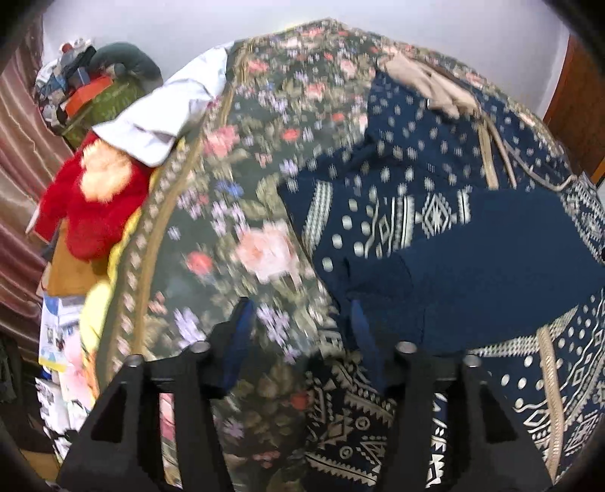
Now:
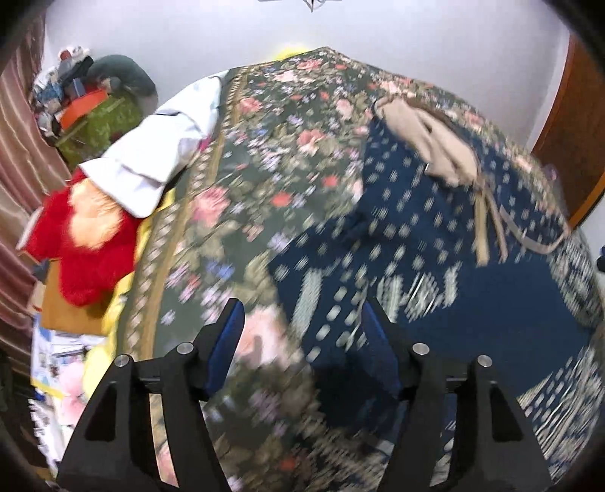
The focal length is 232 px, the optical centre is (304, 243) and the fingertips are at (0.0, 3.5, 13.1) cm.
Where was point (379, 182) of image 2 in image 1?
[384, 113]
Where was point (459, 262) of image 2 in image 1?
[469, 186]
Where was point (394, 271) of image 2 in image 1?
[405, 192]
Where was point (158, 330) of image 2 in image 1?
[162, 244]
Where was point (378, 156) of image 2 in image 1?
[381, 95]
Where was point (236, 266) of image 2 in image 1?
[245, 187]
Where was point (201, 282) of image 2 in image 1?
[210, 200]
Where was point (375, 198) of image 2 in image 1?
[381, 123]
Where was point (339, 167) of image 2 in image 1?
[345, 107]
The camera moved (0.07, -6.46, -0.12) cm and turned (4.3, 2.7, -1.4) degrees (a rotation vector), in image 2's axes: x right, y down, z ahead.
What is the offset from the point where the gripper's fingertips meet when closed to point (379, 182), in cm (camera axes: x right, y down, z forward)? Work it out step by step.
Match in image 1: (384, 113)
Lens distortion: too large to triangulate
Depth ≈ 24.9 cm
Right of the camera ≈ 8.6 cm
Down from the camera ≈ -6.9 cm
Offset = (right, down, depth) − fingertips = (8.6, -6.9, 24.9) − (0.0, 3.5, 13.1) = (8.6, -10.4, 11.8) cm
Between the fingers? no
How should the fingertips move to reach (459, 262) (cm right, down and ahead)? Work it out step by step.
Match in image 1: (469, 186)
Lens distortion: too large to triangulate
Depth ≈ 21.6 cm
Right of the camera ≈ 17.3 cm
Down from the camera ≈ 2.2 cm
Offset = (right, down, depth) − fingertips = (17.3, 2.2, 21.6) − (0.0, 3.5, 13.1) = (17.3, -1.3, 8.5) cm
Between the fingers? no
